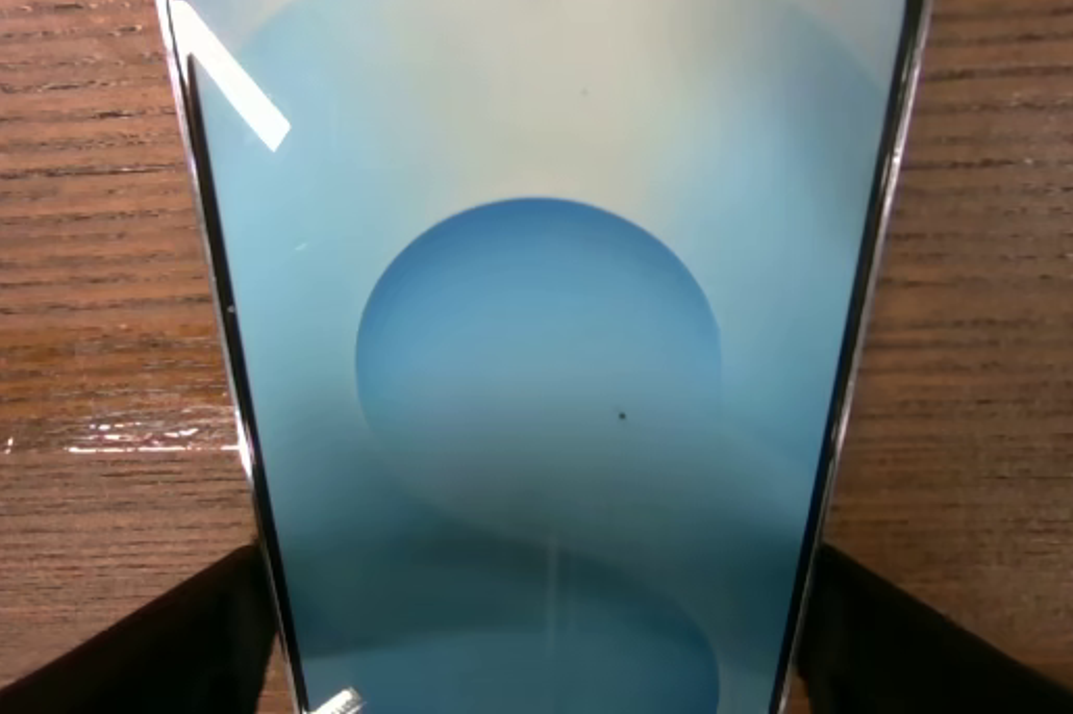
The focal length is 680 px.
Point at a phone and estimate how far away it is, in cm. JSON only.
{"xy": [544, 163], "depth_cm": 7.0}
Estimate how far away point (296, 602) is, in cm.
9.0
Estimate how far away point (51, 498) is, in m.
0.094
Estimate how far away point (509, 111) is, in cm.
6.8
